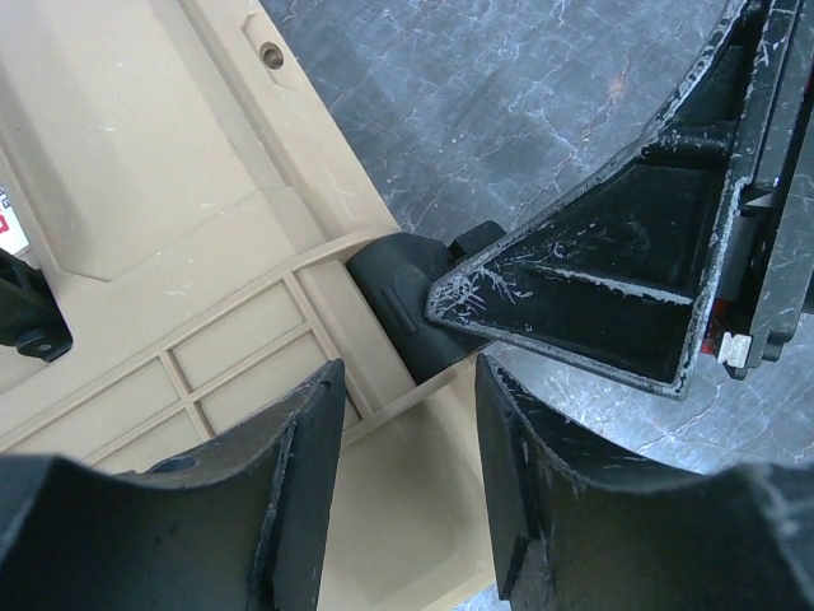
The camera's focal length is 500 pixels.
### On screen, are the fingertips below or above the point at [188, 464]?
The fingertips appear above the point at [188, 464] in the frame.

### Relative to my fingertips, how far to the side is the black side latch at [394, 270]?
Best guess: 5 mm left.

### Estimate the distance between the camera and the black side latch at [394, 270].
I'd estimate 171 mm.

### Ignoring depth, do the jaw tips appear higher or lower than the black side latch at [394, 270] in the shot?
In the shot, the jaw tips appear lower than the black side latch at [394, 270].

